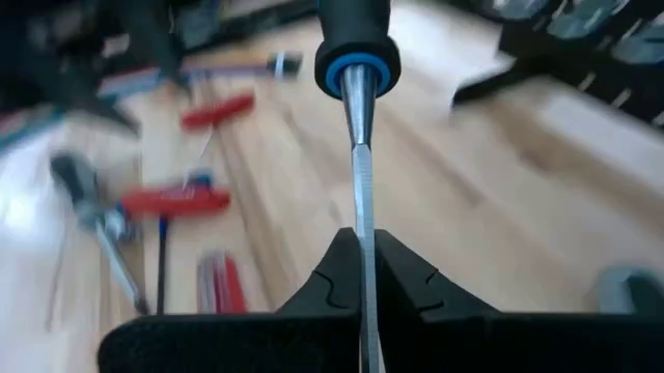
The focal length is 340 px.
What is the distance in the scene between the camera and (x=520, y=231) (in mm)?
210

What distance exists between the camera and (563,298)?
18.1 cm

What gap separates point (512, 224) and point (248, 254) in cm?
17.2

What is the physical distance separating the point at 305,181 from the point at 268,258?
6.8 cm

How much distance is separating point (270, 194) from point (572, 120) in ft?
0.816

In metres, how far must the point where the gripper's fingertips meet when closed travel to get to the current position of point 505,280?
0.124

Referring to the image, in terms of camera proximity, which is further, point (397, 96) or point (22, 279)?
point (397, 96)

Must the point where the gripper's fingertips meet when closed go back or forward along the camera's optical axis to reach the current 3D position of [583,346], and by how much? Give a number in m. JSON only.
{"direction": "back", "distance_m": 0.074}

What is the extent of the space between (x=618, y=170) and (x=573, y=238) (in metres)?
0.074

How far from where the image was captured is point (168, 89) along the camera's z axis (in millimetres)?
402

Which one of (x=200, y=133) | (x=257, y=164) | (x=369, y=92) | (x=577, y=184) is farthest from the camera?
(x=200, y=133)

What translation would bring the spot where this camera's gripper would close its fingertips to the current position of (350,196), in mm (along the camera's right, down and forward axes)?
(-1, -13, 135)

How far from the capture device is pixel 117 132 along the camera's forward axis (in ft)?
1.157

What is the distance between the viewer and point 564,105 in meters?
0.282

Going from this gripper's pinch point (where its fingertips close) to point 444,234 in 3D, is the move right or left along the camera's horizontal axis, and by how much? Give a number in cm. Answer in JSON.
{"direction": "right", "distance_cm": 5.9}

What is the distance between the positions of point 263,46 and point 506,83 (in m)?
0.312

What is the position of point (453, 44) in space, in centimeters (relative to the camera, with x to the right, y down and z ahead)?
(13.3, -16.4, 37.8)

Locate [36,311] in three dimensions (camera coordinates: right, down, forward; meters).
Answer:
(-0.191, 0.078, 0.211)

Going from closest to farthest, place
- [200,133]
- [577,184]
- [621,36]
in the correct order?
[621,36] < [577,184] < [200,133]

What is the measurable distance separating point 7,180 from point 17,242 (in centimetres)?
10.5

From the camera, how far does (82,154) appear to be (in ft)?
1.090

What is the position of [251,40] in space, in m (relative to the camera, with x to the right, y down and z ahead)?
(-0.120, -0.208, 0.469)

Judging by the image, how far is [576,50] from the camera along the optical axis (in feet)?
0.731

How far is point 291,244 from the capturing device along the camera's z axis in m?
0.224

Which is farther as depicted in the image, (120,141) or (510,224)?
(120,141)

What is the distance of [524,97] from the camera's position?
11.59 inches

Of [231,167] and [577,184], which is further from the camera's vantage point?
[231,167]
